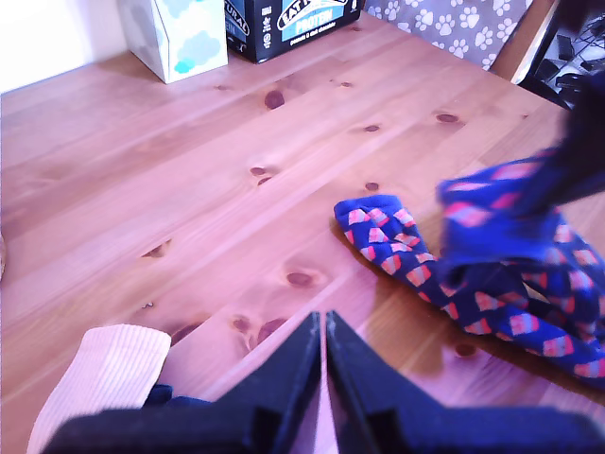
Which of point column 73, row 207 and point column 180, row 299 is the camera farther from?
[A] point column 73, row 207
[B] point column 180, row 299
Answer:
[A] point column 73, row 207
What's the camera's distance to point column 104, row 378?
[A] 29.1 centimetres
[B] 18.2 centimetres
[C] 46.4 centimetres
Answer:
[A] 29.1 centimetres
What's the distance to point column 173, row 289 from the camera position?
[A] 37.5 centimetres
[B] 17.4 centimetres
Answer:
[A] 37.5 centimetres
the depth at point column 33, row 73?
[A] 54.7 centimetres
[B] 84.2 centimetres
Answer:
[A] 54.7 centimetres
